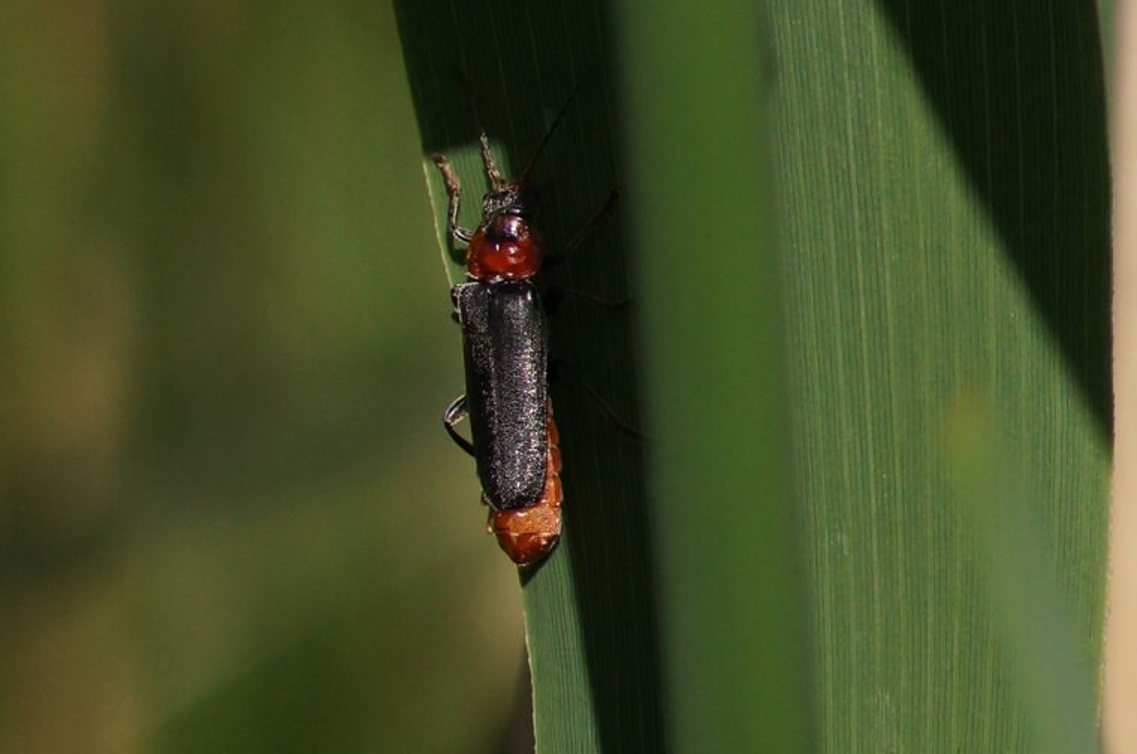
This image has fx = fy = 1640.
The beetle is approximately 0.2 cm in width.
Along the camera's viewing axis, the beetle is 4.6 cm out.
